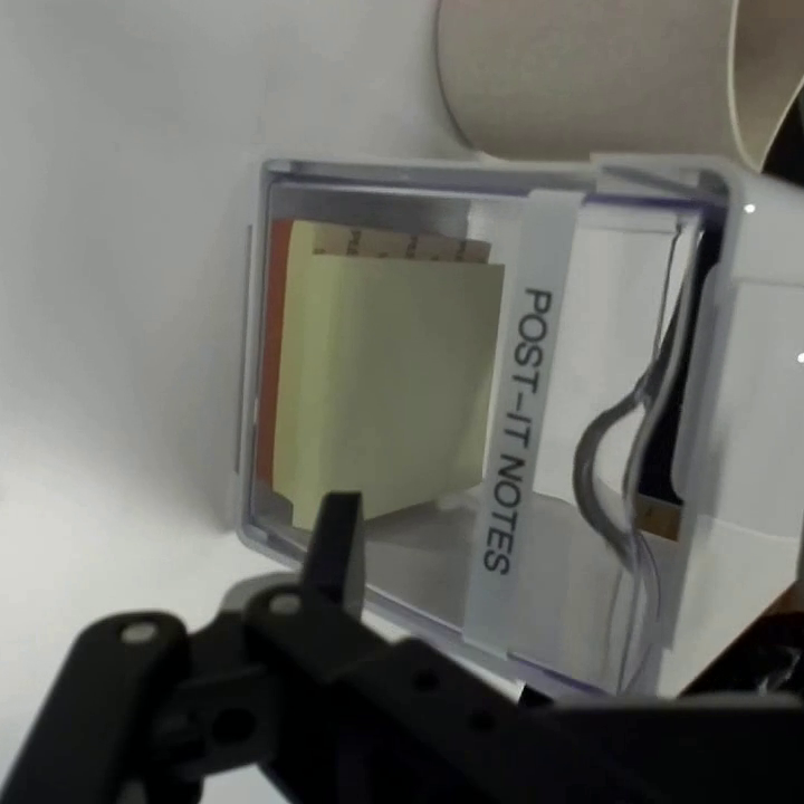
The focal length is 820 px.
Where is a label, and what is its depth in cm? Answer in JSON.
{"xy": [500, 545], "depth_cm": 18.0}
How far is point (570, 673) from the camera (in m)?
0.18
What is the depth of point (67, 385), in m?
0.20
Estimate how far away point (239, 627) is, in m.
0.11
